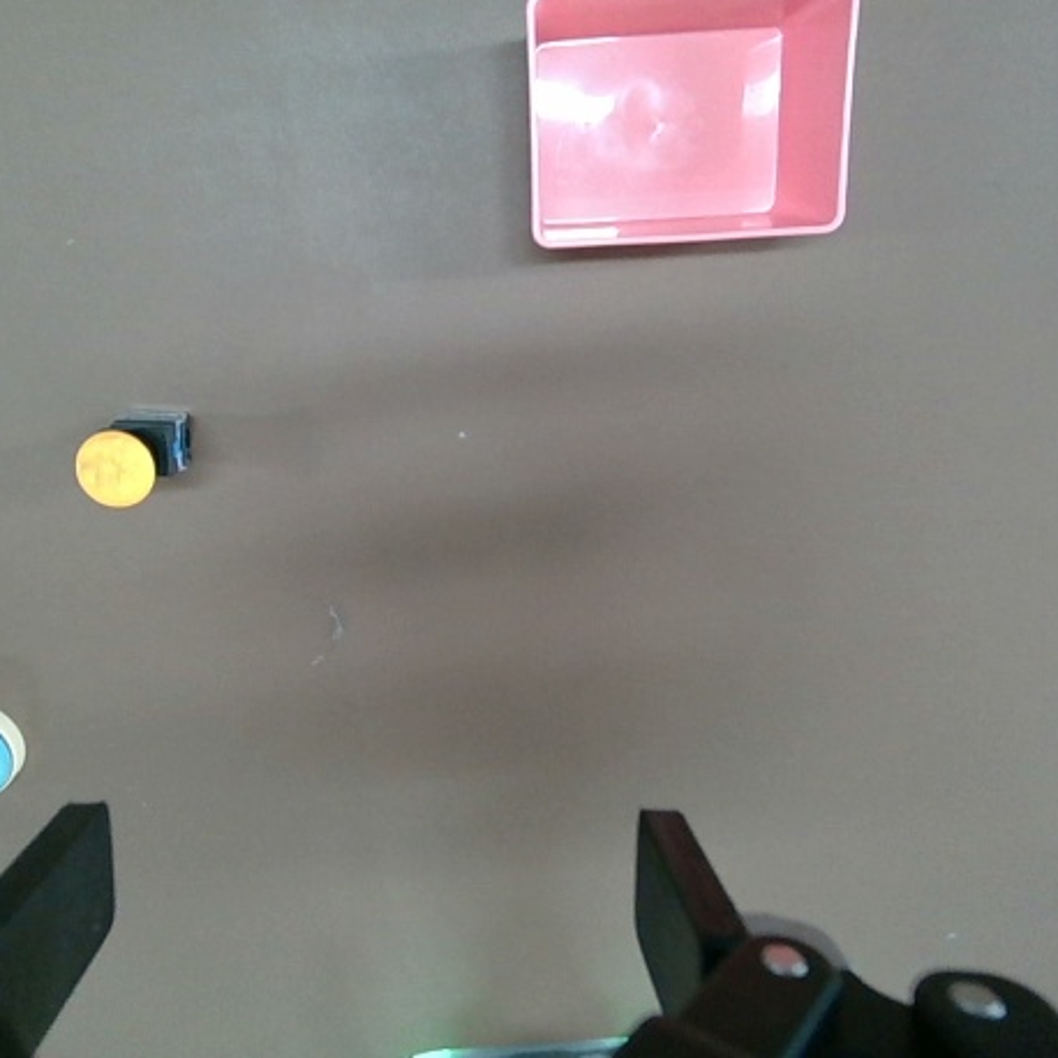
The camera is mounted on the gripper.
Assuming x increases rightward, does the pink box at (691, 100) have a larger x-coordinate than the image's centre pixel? Yes
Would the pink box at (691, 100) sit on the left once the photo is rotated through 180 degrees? Yes
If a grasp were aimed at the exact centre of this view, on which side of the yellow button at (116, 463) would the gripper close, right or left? Right
